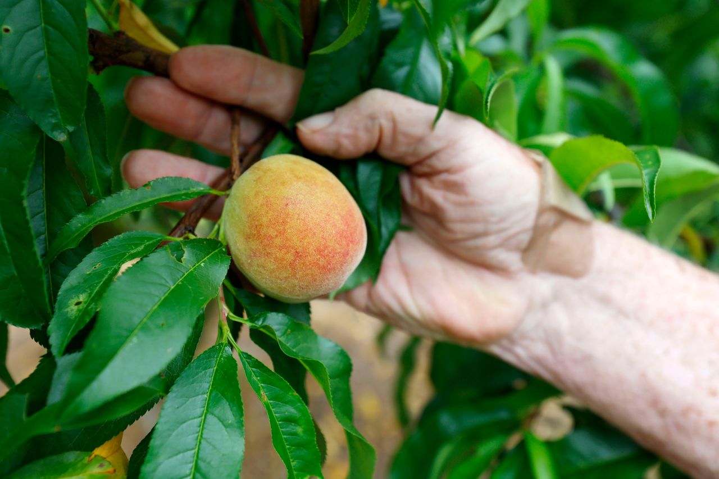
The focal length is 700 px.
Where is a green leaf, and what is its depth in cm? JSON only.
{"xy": [145, 320], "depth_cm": 25.6}
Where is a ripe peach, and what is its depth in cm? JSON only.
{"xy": [293, 228], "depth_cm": 32.2}
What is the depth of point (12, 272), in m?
0.281
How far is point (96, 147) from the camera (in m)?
0.318
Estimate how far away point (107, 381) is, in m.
0.239
